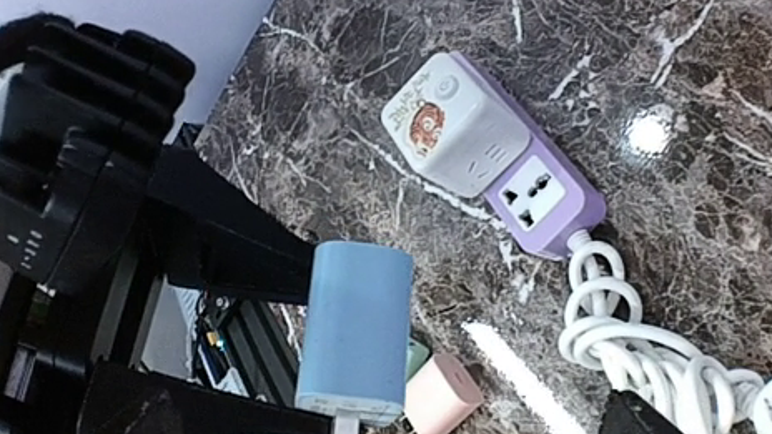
> Suppose a depth sensor read the blue plug as exactly as far away as the purple power strip, and the reading for the purple power strip was accurate. Was the reading for the blue plug too low or too high?
too high
> Is the blue plug the wrong answer to 'which is more to the left in this image, the blue plug or the purple power strip?'
no
> If the blue plug were moved slightly rightward in the frame, would it get farther from the purple power strip in the image?
no
> Adding atmospheric haze in post, where far objects fade toward gray, which of the blue plug or the purple power strip would fade more toward gray?
the purple power strip
